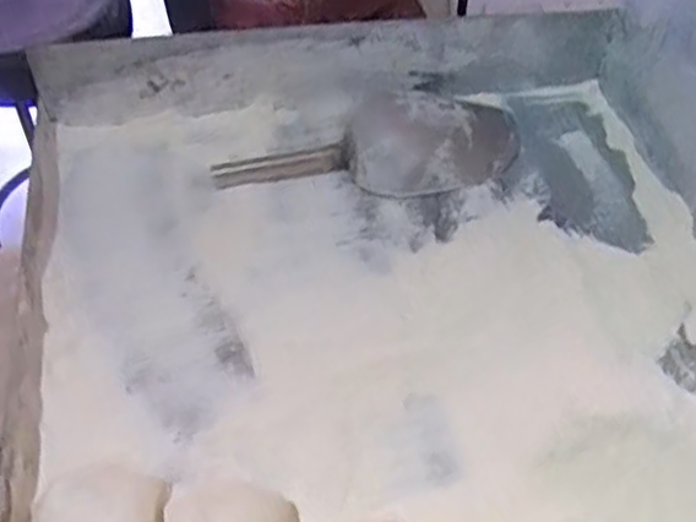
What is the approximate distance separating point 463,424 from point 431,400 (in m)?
0.034

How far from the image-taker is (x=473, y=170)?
2.683 feet

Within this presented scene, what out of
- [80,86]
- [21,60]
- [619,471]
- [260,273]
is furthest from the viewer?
[21,60]

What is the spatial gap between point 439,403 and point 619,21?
495 millimetres

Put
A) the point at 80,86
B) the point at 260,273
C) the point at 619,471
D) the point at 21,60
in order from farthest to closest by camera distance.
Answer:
the point at 21,60 → the point at 80,86 → the point at 260,273 → the point at 619,471

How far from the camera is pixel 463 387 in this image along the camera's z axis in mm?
647

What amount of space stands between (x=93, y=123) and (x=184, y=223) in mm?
165

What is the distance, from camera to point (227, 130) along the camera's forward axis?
0.898m

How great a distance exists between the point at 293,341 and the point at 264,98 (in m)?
0.311

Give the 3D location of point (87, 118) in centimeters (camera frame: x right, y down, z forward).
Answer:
(-27.1, -14.9, 84.5)

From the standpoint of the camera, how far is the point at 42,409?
63.9cm

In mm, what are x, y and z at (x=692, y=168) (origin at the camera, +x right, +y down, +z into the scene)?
(339, -91, 769)

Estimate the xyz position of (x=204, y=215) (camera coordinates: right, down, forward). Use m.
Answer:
(-0.141, -0.045, 0.788)

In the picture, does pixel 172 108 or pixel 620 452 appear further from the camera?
pixel 172 108

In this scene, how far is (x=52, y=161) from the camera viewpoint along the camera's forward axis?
842mm

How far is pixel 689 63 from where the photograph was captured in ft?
2.441

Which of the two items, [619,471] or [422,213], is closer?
[619,471]

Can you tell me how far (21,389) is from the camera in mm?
633

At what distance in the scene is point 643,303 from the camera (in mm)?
722

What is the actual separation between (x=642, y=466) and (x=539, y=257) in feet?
0.771

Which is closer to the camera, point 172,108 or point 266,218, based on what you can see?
point 266,218

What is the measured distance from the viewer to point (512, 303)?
706 millimetres

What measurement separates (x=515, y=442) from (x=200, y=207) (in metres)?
0.385
